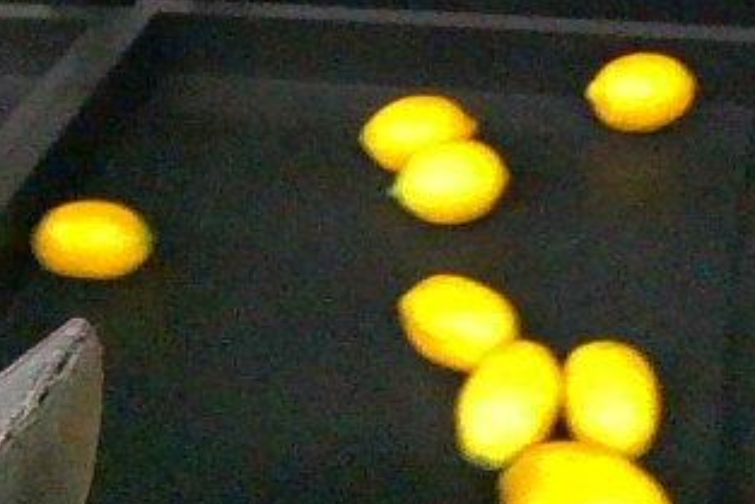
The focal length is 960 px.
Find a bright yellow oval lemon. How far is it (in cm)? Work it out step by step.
Position in the image: (85, 237)
Edge pixels: (32, 239), (150, 239)
Size in the image = 150 - 32 = 118 px
Real size ~ 8.6 cm
Distance from the camera = focal length * real size / size in the image = 960 * 8.6 / 118 = 70.0 cm
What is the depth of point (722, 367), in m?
0.624
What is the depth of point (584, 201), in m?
0.784
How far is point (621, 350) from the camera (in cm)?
59.9
